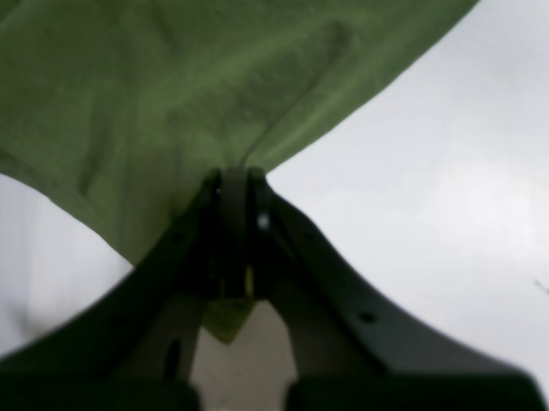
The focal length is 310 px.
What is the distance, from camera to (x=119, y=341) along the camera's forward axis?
51mm

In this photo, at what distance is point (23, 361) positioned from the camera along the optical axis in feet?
0.149

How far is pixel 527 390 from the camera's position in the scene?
4.3 cm

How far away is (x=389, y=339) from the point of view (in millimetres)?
55

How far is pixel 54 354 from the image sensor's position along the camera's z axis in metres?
0.047

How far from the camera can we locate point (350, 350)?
58 millimetres

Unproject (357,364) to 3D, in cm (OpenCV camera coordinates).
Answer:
(1.4, 2.8, 5.6)

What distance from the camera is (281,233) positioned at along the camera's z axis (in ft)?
0.290

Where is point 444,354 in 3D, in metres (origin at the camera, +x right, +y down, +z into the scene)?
(0.027, 0.024, 0.053)

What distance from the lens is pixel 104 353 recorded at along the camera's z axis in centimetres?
4.9

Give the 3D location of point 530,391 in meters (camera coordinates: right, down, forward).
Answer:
(0.033, 0.024, 0.043)

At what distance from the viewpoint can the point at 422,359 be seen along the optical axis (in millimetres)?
52
